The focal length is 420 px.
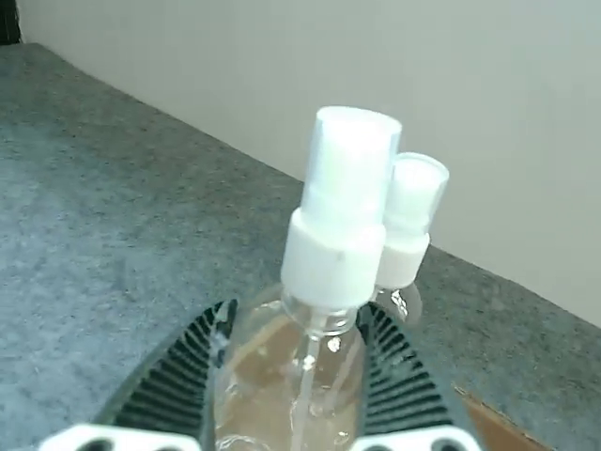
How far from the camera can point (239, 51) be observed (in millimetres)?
372

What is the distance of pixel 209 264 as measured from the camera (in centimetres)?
28.1

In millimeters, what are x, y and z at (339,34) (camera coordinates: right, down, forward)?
(21, -144, 318)

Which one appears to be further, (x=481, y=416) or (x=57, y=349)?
(x=57, y=349)

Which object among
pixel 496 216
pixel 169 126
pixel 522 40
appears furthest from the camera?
pixel 169 126

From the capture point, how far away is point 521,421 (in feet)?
0.759

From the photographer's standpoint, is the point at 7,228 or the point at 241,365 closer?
the point at 241,365

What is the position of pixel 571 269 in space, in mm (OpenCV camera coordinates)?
(184, 30, 301)

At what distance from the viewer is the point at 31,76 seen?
0.454 metres

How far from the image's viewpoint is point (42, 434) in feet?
0.587

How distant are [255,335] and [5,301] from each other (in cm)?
19.1

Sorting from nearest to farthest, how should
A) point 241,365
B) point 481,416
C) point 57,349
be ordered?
point 241,365
point 481,416
point 57,349

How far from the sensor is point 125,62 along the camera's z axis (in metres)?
0.452

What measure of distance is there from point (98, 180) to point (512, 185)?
1.013ft

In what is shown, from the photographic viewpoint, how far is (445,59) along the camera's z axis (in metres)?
0.287

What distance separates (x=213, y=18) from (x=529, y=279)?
0.338m

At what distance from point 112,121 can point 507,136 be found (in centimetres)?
35.1

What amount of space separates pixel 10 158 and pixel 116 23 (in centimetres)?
18.9

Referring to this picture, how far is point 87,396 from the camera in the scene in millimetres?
196

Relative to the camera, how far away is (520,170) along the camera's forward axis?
0.956 feet

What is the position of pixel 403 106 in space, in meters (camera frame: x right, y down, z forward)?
(0.069, -0.089, 0.316)

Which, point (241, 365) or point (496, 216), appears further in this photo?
point (496, 216)

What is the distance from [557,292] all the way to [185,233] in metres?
0.275
